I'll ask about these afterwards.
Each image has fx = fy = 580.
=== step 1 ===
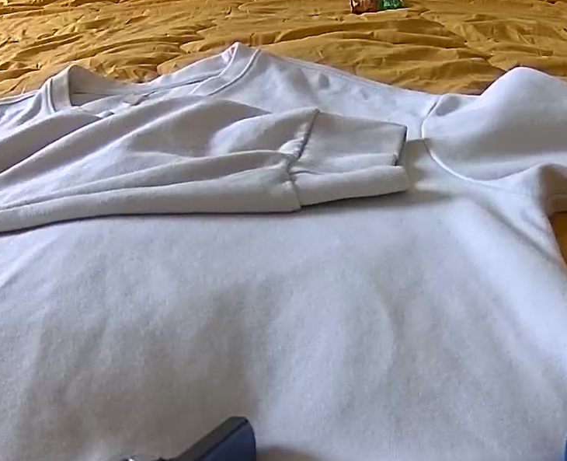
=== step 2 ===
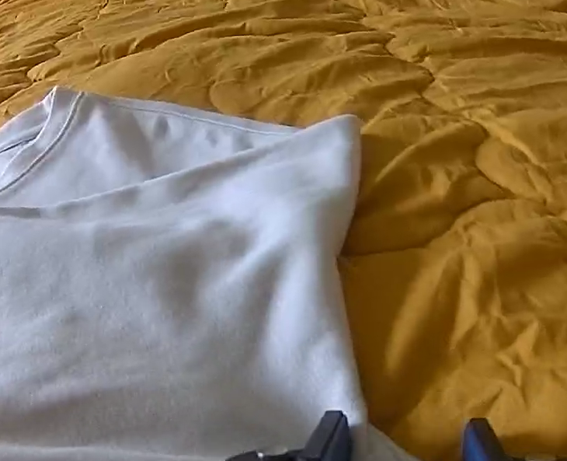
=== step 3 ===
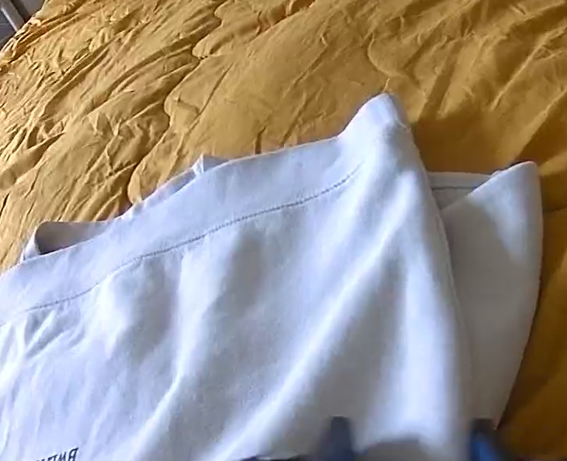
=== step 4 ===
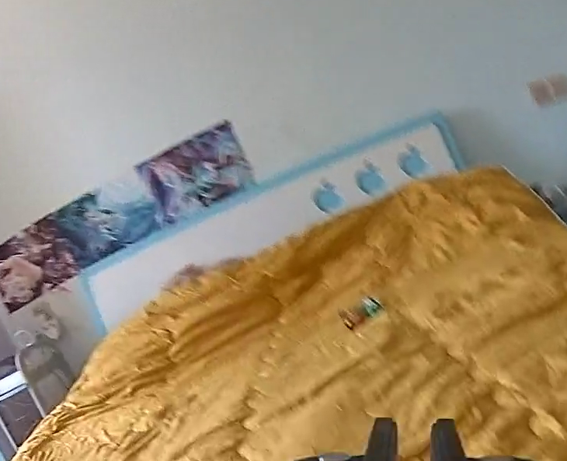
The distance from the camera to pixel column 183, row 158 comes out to 88.8 inches.
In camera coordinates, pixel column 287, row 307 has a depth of 69.7 inches.
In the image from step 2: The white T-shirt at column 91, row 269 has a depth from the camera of 8.4 inches.
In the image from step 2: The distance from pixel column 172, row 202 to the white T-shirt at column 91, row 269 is 2.9 inches.
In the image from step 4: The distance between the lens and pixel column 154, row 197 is 89.6 inches.
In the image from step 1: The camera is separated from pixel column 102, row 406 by 6.0 inches.
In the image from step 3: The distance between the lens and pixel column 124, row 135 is 20.0 inches.
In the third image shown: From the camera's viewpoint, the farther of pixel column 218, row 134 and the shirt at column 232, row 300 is pixel column 218, row 134.
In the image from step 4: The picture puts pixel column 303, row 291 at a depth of 70.5 inches.
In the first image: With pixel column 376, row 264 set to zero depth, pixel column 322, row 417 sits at -2.2 inches.
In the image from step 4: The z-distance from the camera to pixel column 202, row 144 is 88.4 inches.
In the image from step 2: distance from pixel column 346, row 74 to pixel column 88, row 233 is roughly 9.9 inches
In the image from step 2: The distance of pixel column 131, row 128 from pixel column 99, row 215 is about 3.5 inches.
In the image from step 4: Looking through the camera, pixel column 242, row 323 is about 69.1 inches away.
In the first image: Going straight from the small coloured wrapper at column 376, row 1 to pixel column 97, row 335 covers 40.0 inches.
